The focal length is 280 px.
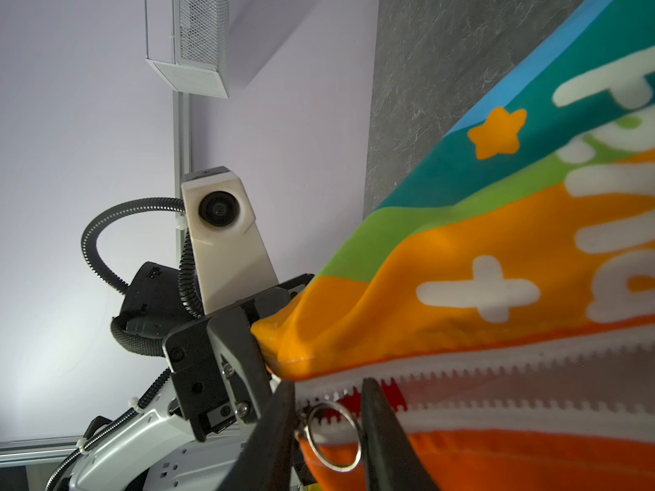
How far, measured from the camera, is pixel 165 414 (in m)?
0.28

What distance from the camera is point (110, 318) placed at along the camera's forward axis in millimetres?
605

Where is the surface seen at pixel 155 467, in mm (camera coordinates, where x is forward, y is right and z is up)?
(358, -219, -264)

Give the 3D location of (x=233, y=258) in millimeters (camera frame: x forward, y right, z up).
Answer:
(163, -55, -7)

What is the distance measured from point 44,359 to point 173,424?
1.833 ft

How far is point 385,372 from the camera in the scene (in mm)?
104

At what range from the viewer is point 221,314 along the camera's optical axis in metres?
0.15

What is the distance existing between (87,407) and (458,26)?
946 millimetres

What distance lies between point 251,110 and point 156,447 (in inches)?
21.77

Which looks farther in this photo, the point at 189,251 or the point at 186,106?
the point at 186,106

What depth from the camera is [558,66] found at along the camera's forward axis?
0.10m

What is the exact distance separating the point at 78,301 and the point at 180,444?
48.2 centimetres

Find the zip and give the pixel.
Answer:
[483, 379]

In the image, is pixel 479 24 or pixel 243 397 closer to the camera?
pixel 243 397

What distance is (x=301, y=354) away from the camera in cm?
10.6

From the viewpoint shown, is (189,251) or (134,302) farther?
(134,302)

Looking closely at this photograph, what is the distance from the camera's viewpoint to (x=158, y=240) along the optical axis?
590mm

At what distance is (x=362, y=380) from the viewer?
9.6 centimetres
